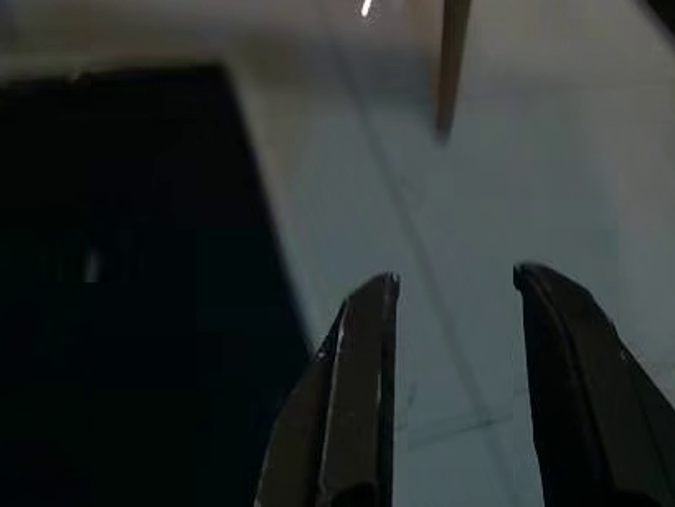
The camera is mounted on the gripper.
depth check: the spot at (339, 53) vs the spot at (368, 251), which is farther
The spot at (339, 53).
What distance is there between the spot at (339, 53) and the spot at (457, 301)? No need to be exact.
47cm.
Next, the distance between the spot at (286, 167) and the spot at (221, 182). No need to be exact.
9cm.
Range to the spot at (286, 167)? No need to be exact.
96cm.
